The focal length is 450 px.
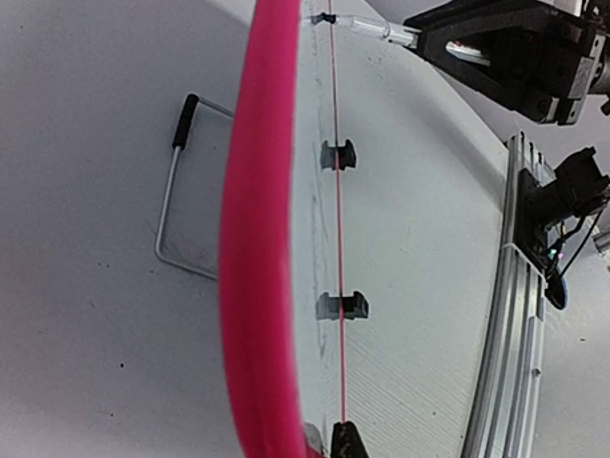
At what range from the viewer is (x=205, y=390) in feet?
0.913

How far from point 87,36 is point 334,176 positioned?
26.7 cm

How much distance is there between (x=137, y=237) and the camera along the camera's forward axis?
297 millimetres

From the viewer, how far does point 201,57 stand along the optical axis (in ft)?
1.336

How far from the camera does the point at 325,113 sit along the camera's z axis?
1.568 feet

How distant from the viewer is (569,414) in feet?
1.644

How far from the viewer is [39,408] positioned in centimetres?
21.4

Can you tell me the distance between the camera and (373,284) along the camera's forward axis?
1.334 feet

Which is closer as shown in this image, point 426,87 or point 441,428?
point 441,428

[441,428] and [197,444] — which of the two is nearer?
[197,444]

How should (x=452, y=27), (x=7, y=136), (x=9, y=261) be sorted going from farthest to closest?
(x=7, y=136) > (x=9, y=261) > (x=452, y=27)

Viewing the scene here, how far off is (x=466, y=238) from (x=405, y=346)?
19.9cm

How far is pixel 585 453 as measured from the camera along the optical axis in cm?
48.8

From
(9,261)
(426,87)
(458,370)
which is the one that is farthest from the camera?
(426,87)

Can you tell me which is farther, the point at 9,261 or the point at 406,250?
the point at 406,250

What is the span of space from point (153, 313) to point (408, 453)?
9.27 inches

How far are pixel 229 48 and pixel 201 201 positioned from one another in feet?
0.619

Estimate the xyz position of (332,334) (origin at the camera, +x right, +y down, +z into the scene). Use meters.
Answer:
(0.021, 0.085, 0.356)

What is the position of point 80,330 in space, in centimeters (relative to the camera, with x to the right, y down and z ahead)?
(-13.6, 6.3, 24.9)

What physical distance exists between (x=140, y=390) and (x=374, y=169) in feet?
1.086

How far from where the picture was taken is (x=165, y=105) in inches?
14.08

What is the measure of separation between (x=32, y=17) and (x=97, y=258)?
0.226m

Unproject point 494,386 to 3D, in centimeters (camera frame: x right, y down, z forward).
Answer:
(19.8, 16.8, 43.0)
